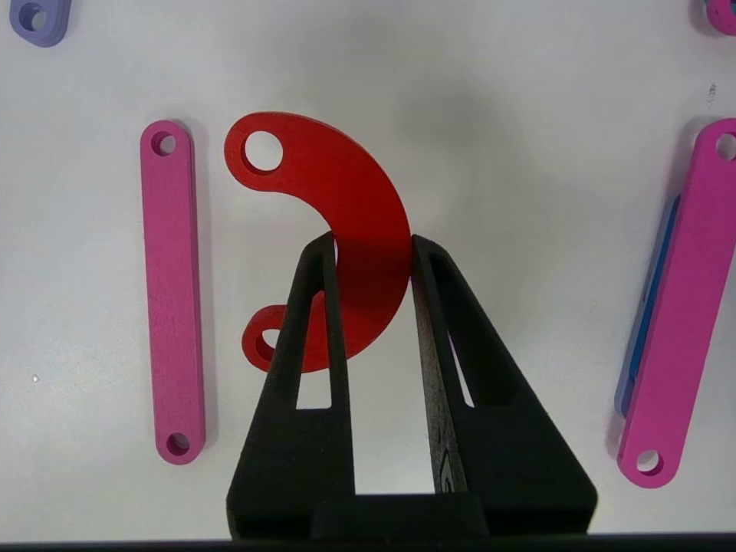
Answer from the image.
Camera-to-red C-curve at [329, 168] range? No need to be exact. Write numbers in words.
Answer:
Twelve centimetres.
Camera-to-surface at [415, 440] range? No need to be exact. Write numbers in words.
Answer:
Nineteen centimetres.
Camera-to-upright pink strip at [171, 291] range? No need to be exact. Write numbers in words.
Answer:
Eighteen centimetres.
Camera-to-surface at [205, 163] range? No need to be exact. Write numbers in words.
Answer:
Eighteen centimetres.
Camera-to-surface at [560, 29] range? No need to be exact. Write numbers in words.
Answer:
Eighteen centimetres.
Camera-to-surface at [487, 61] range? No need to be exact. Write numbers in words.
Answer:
Eighteen centimetres.
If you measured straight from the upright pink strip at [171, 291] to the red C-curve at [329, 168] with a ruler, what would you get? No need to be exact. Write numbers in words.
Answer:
Nine centimetres.
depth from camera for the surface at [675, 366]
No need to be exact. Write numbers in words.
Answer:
Eighteen centimetres.
